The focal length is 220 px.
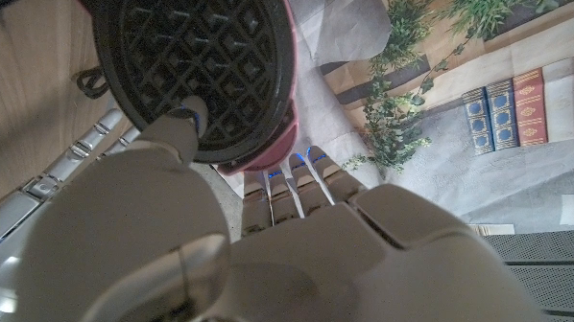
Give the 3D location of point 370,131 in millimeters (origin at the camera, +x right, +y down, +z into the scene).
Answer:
(200, -64, 522)

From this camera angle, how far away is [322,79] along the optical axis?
0.512 meters

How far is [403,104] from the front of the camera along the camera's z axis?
0.442 meters

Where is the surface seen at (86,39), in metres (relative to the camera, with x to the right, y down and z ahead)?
(-0.211, -0.117, 0.222)

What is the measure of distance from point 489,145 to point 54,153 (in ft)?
2.681

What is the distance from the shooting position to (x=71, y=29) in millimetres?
197

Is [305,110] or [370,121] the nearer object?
[370,121]

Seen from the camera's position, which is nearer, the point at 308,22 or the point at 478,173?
the point at 308,22

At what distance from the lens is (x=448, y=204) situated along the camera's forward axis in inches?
22.72

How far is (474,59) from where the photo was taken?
37.1 cm

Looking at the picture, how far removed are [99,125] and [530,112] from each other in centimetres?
65.6

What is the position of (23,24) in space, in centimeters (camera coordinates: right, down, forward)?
(-20.1, -9.6, 16.0)

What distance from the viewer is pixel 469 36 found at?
355 millimetres

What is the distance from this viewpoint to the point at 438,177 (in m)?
0.535

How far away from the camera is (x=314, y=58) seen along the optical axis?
49.1 cm

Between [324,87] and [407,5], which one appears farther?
[324,87]

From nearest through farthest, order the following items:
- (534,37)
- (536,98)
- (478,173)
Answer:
(534,37) < (536,98) < (478,173)

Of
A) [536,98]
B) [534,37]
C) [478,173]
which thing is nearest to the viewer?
[534,37]

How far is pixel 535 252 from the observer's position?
1021 mm

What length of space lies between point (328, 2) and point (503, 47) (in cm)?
28.9

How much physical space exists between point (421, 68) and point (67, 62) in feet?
1.669

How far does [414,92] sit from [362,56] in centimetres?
11.8

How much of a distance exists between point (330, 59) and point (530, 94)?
0.340 meters
